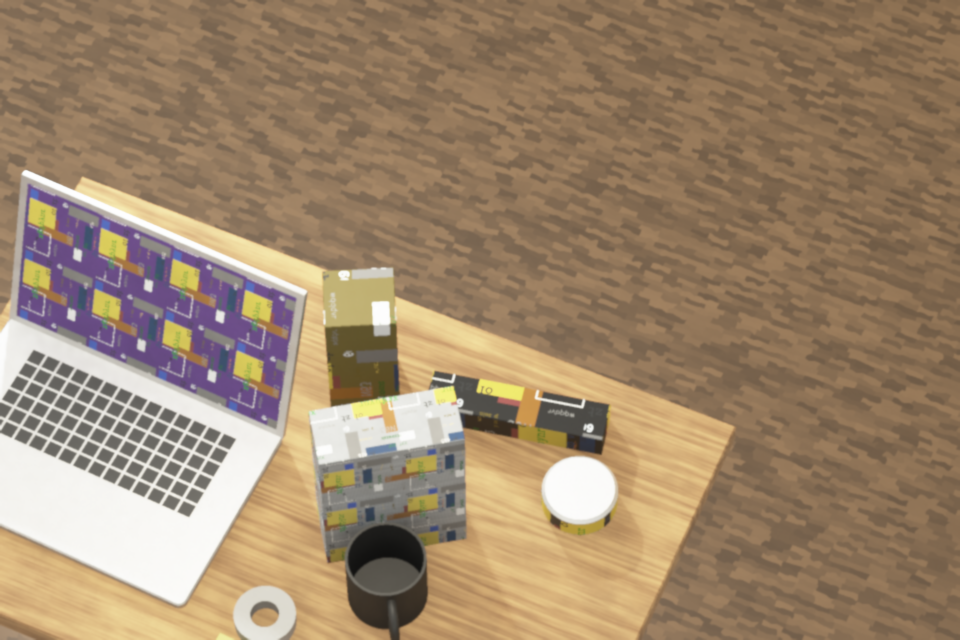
The mug seen at (386, 576) is how far from the camera (m)? Roughly is fine.
The camera is 4.0 m from the mug seen at (386, 576).

Find the distance between the laptop seen at (136, 391) and the box seen at (390, 468). Measure in m. Roughly is fine.
It comes to 0.4 m.

At what distance from the camera does the point at (110, 336) appear (m)? Roughly is fine.
About 4.1 m.

From where this photo was taken, how far away is the box seen at (390, 468) (m)? Roughly is fine.
Estimated at 3.9 m.

